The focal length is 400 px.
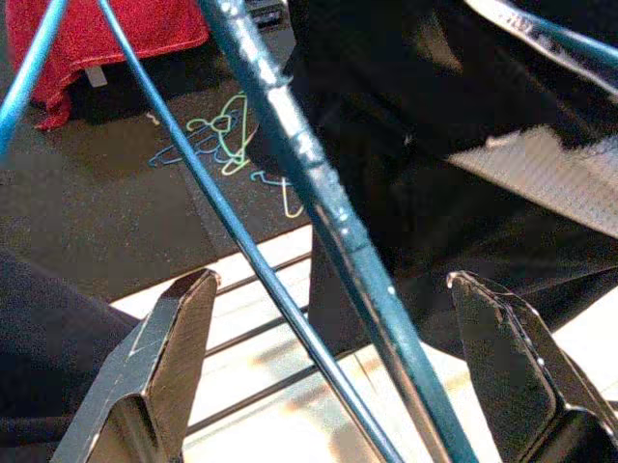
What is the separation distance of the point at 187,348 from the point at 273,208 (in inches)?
39.51

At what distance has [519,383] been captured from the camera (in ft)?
0.25

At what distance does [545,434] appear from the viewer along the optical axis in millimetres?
68

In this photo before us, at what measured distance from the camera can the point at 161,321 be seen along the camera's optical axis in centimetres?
8.1

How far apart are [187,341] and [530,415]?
0.224 ft

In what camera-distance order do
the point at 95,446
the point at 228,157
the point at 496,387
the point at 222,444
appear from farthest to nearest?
1. the point at 228,157
2. the point at 222,444
3. the point at 496,387
4. the point at 95,446

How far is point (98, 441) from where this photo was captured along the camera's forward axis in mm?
61

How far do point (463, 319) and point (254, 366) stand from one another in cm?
80.1

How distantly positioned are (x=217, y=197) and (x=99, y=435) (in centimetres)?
11.7

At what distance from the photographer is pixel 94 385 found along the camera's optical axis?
0.227 ft

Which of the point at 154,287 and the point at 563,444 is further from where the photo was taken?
the point at 154,287

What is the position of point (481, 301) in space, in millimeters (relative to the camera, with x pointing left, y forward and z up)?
(-40, 93, -17)

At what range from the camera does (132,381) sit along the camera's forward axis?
6.8 centimetres

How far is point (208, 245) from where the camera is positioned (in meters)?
1.01

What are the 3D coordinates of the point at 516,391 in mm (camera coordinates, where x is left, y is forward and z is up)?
(-40, 76, -31)

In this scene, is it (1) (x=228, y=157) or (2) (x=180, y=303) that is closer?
(2) (x=180, y=303)

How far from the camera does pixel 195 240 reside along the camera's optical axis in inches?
39.99

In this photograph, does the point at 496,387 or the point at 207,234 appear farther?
the point at 207,234

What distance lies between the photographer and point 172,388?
0.248ft

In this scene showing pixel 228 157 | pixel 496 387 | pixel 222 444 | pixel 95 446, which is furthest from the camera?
pixel 228 157

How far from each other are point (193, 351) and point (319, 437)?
2.579ft

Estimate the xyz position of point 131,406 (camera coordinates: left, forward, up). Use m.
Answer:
(0.030, 0.066, -0.029)
